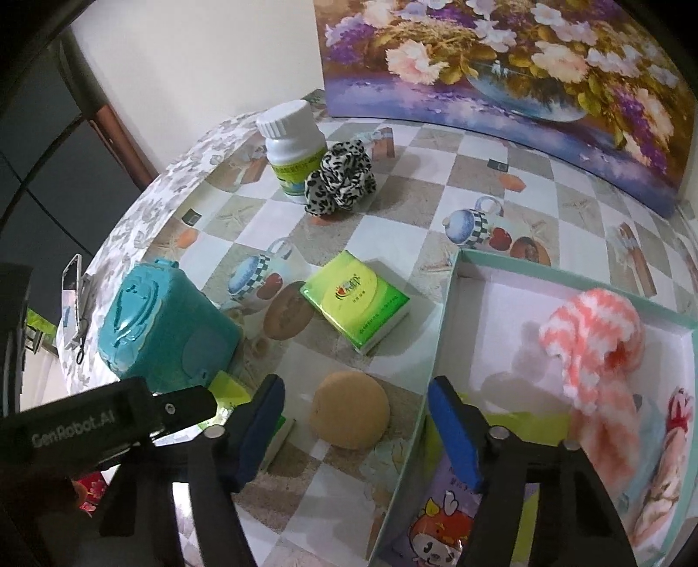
The depth of the leopard-print scrunchie @ (343, 177) is 210 mm.
In terms of distance to the camera, between the round tan sponge @ (349, 408) and the teal box @ (162, 323) the larger belongs to the round tan sponge.
Along the camera's viewing axis, pixel (195, 343) is 150 mm out.
